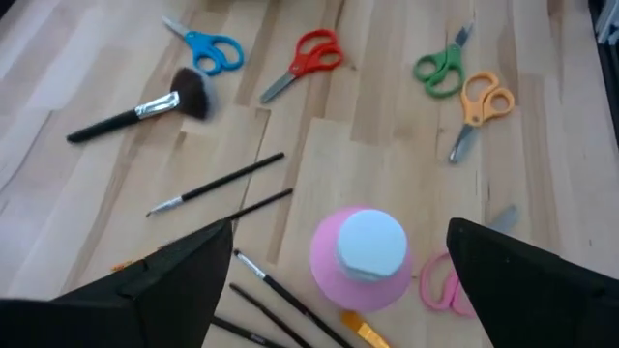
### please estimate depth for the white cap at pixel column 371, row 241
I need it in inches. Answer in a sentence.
That's 4.8 inches.

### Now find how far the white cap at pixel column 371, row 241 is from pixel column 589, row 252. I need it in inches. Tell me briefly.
About 11.0 inches, straight-line.

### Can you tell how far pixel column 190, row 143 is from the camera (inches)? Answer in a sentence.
It's roughly 12.7 inches from the lens.

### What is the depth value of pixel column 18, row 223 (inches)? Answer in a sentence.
I'd say 11.3 inches.

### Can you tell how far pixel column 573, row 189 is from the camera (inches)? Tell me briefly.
12.0 inches from the camera.

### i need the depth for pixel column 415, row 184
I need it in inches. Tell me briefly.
Estimated at 12.0 inches.

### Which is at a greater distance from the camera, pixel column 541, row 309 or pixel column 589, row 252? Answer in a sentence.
Pixel column 589, row 252 is the more distant one.

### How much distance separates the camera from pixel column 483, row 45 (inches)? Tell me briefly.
Maybe 14.8 inches.

